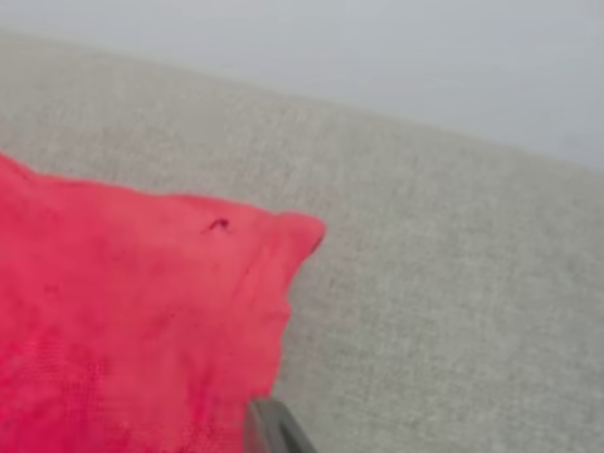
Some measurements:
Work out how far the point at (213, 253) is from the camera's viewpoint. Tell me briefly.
The range from the camera to the point at (213, 253) is 19.3 cm.
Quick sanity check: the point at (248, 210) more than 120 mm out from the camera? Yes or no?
yes
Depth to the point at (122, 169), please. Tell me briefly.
From the viewpoint of this photo, the point at (122, 169) is 23.4 cm away.
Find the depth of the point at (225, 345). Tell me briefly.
The point at (225, 345) sits 17.4 cm from the camera.
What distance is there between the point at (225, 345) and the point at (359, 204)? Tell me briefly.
Straight-line distance, the point at (225, 345) to the point at (359, 204): 9.5 cm.
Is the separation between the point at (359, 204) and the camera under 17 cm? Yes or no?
no
